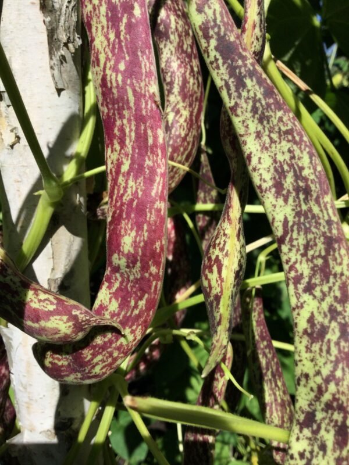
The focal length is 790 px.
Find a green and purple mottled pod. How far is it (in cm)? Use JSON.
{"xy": [226, 253], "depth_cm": 27.5}
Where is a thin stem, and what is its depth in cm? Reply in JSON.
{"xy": [69, 171], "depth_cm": 31.8}
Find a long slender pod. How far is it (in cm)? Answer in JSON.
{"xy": [206, 197], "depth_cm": 39.5}
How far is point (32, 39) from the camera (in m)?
0.311
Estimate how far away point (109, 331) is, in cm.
27.7
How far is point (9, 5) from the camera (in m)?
0.308
